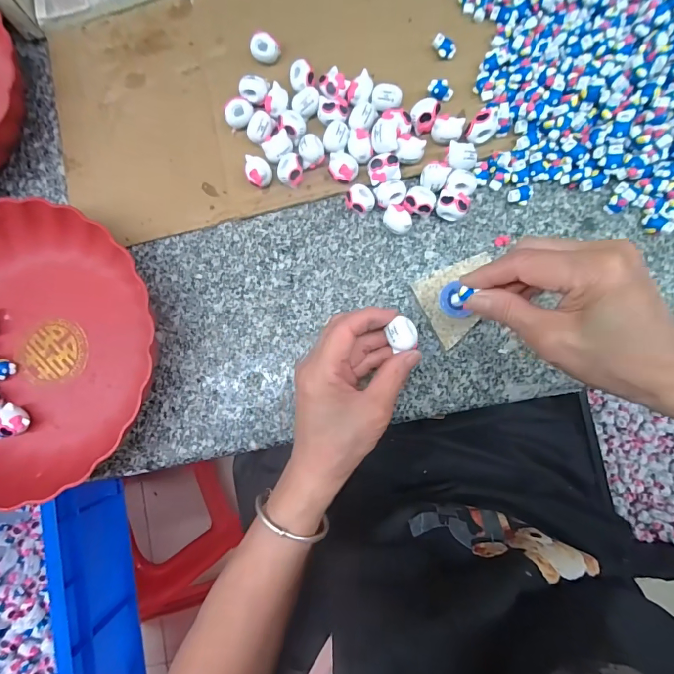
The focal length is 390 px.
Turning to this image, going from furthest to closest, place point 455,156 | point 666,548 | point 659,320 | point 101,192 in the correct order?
1. point 666,548
2. point 101,192
3. point 455,156
4. point 659,320

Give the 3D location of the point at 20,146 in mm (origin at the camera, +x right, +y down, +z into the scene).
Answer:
(-309, -185, 367)

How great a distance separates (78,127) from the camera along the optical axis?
36.8 centimetres

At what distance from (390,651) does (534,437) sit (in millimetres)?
292

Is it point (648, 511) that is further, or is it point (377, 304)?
point (648, 511)

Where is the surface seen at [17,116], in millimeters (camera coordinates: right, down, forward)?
(-290, -199, 342)

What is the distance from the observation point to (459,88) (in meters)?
0.349

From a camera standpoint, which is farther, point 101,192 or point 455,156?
point 101,192

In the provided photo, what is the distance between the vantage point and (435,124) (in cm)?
33.1

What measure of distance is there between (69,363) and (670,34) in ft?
1.863

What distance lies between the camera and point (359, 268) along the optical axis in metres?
0.343

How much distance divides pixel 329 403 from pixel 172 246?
0.219 meters

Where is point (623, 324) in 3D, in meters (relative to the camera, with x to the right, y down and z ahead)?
(0.145, -0.006, 0.200)

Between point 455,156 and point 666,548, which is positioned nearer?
point 455,156

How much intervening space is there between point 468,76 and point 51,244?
0.406 m

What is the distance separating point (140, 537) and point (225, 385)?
3.151 feet

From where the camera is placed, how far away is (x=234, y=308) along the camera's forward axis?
1.133ft

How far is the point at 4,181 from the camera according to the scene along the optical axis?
367 mm

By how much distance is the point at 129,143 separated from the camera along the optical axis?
360 millimetres

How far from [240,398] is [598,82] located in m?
0.392

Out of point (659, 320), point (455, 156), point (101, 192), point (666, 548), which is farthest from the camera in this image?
point (666, 548)

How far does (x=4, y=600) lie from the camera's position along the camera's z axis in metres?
0.549

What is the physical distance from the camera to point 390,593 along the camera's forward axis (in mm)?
224
